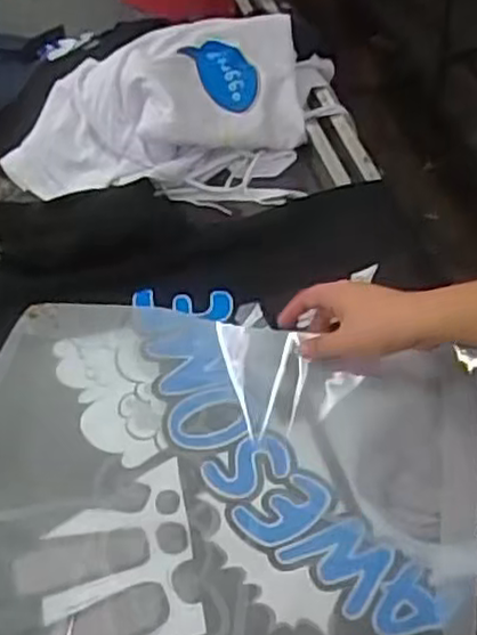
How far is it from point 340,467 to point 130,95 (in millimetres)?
501

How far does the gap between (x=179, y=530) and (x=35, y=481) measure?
137 millimetres

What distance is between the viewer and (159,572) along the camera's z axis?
61.6cm

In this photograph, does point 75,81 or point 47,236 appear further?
point 75,81

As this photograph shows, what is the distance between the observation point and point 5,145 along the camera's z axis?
3.211 feet

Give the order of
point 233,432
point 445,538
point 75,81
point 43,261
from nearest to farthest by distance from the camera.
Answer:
point 445,538, point 233,432, point 43,261, point 75,81

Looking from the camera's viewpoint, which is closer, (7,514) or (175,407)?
(7,514)

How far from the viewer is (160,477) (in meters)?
0.68

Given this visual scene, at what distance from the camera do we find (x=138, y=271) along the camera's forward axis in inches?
34.42

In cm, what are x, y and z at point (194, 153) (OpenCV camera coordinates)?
(-5.2, -18.9, 90.9)

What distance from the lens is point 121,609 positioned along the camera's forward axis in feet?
1.96

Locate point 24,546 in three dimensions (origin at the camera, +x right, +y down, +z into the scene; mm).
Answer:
(-178, 191, 629)

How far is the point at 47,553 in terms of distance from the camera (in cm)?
62.7

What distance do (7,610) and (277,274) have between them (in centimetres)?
46.6

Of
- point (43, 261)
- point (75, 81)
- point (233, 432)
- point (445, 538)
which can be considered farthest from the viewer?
point (75, 81)

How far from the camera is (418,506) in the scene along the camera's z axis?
25.06 inches

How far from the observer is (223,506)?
655 mm

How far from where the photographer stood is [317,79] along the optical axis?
40.89 inches

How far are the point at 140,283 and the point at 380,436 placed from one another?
0.34m

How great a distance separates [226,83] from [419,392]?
1.486 feet

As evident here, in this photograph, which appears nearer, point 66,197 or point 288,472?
point 288,472

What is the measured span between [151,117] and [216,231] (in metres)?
0.14

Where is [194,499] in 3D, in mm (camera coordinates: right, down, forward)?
(-38, 157, 659)
